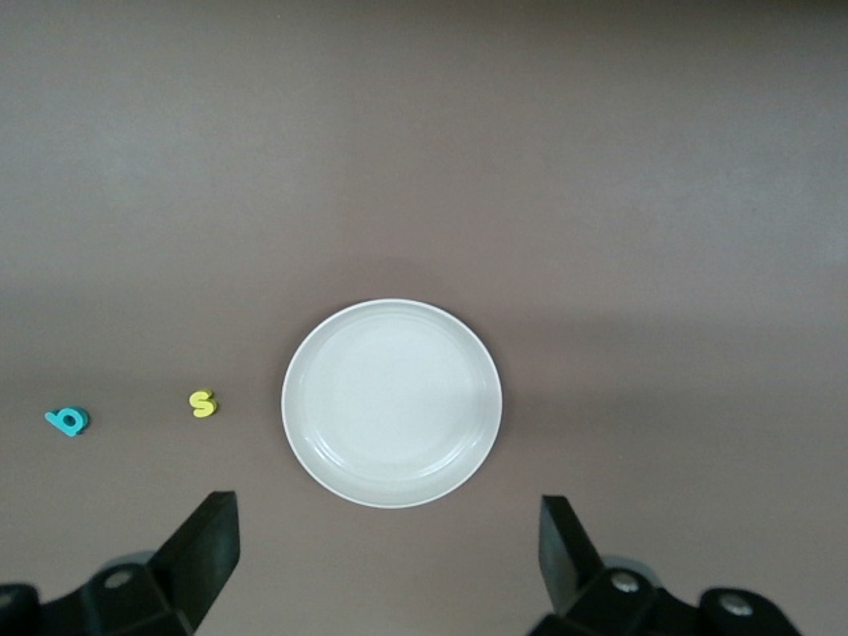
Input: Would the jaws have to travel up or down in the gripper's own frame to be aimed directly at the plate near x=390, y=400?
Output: Down.
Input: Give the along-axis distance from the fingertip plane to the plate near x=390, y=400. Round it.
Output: 12 inches.
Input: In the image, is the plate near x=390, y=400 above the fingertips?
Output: Yes.
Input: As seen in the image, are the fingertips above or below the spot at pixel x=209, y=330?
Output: Below.
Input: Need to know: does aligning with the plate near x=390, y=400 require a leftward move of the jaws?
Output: Yes.
